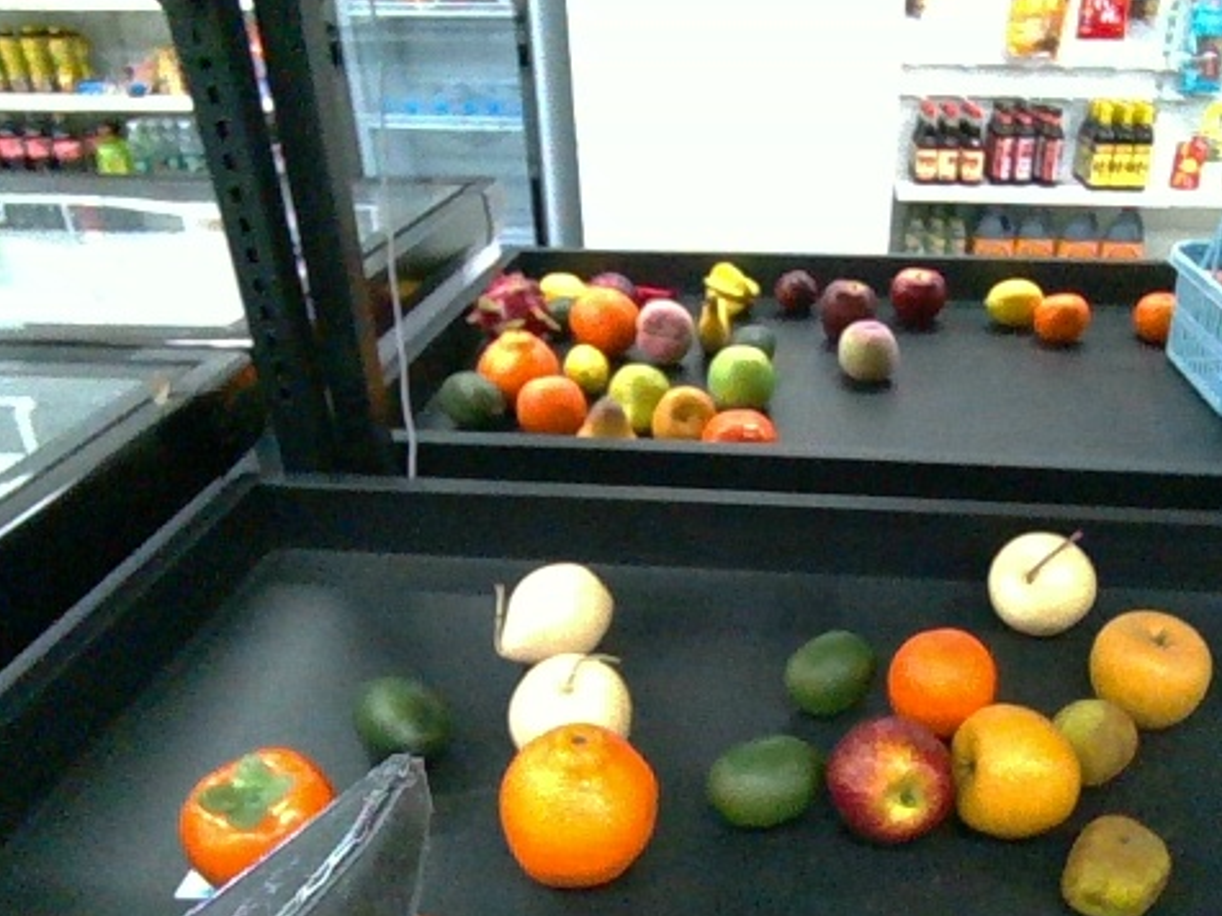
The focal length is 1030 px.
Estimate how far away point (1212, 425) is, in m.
1.414
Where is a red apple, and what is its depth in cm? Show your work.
Location: (891, 778)
Edges: (890, 716), (890, 842)
Size in the image = 842 - 716 = 126 px
Physical size ≈ 8.3 cm
Depth = focal length * physical size / size in the image = 1030 * 8.3 / 126 = 67.8 cm
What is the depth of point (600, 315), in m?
1.608
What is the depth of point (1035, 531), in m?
0.966
